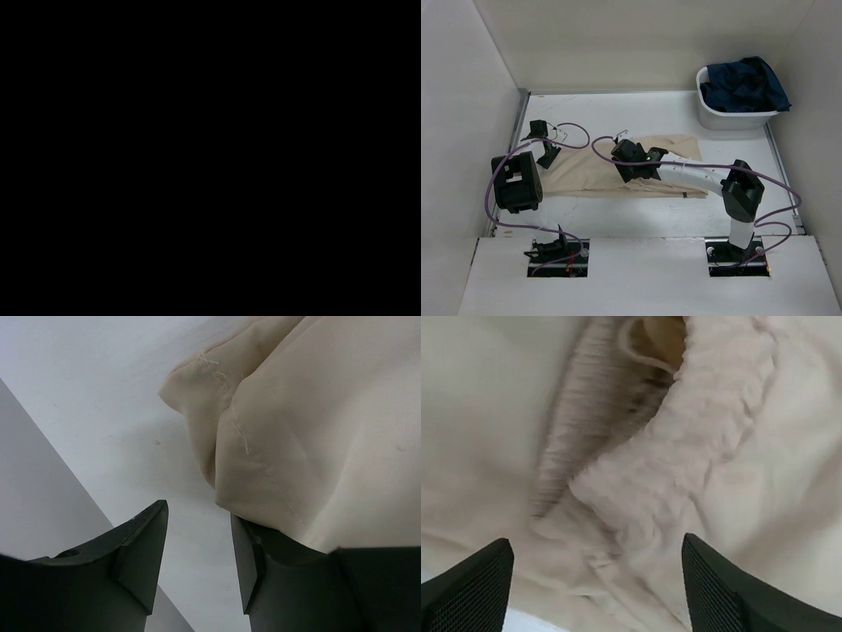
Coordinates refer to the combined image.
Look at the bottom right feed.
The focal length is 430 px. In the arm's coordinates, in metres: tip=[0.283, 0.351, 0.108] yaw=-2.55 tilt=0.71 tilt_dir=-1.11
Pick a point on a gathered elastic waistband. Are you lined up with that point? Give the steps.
Gathered elastic waistband: pixel (695, 412)
Spot straight below the gripper: (586, 512)
Offset right in the image ≈ 0.041 m
Offset up in the image ≈ 0.046 m
Image right, in the arm's axes = (cos(yaw), sin(yaw)) = (cos(-2.55), sin(-2.55)) = (-0.830, -0.558)
Image up, in the arm's axes = (-sin(yaw), cos(yaw)) = (0.558, -0.830)
Move = offset right · image right + offset up · image up = 0.041 · (-0.830, -0.558) + 0.046 · (0.558, -0.830) = (-0.008, -0.061) m
New position = tip + move = (0.283, 0.351) + (-0.008, -0.061) = (0.275, 0.290) m
Length of the move = √((-0.008)² + (-0.061)²) = 0.062 m
Lined up (within 0.02 m)? 0.062 ≥ 0.02, so no
